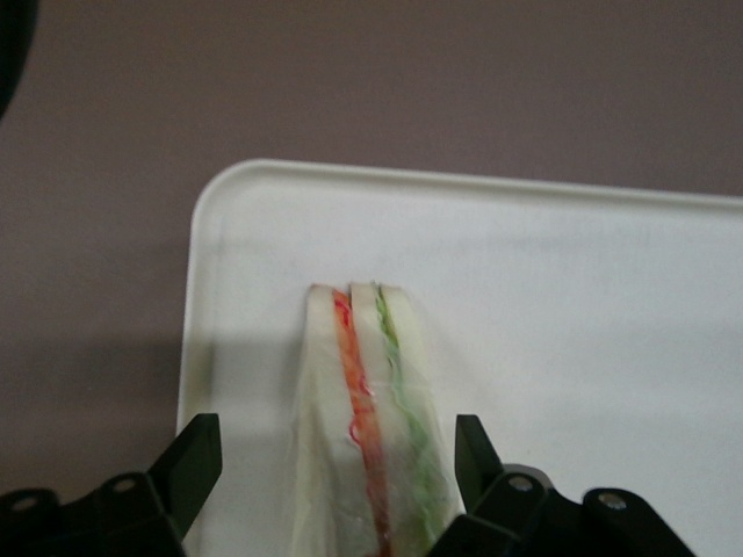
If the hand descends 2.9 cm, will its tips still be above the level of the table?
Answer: Yes
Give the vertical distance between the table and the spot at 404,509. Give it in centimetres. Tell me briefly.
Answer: Its height is 8.1 cm.
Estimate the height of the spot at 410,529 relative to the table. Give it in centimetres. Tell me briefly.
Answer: It's 8.5 cm up.
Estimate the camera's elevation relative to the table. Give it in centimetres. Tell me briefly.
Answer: The camera is at 23.1 cm.
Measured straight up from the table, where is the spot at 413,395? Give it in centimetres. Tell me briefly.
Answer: It's 5.3 cm up.
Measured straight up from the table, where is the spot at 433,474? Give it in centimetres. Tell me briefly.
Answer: It's 7.3 cm up.
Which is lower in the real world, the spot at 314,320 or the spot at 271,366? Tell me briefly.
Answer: It's the spot at 271,366.
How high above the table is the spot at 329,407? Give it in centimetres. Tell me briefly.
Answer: It's 5.7 cm up.
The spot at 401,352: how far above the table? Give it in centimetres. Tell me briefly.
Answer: Its height is 3.6 cm.
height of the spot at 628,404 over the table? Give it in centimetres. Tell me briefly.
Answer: It's 0.0 cm up.
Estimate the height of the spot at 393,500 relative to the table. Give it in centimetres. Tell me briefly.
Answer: Its height is 8.0 cm.
